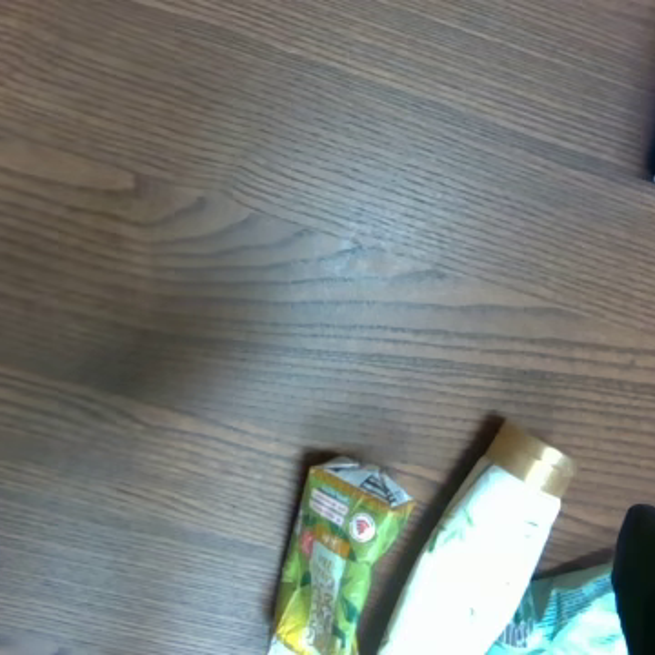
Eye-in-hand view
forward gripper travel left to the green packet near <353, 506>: 0.168 m
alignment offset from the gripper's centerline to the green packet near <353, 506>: 0.032 m to the right and 0.148 m down
